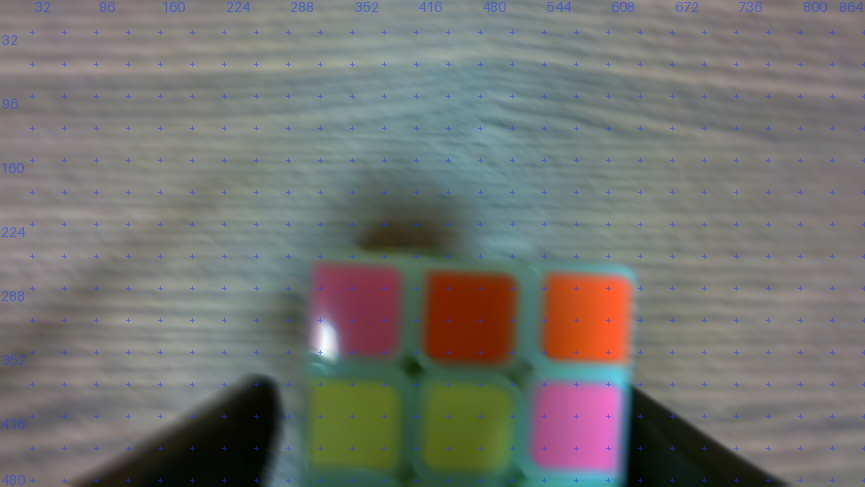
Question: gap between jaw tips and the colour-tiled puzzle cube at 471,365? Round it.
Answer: 3 cm

